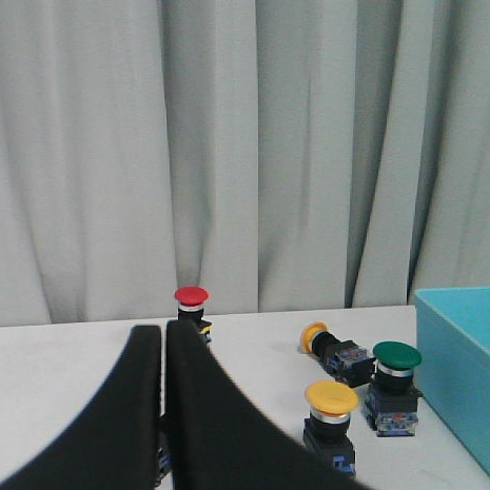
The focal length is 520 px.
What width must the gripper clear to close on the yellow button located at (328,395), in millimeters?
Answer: around 25 millimeters
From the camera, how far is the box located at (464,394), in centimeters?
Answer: around 42.4 centimeters
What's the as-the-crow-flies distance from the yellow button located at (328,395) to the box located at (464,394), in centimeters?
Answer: around 13.7 centimeters
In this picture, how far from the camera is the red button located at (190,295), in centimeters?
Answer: around 56.4 centimeters
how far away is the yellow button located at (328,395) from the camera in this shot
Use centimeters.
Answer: around 37.1 centimeters
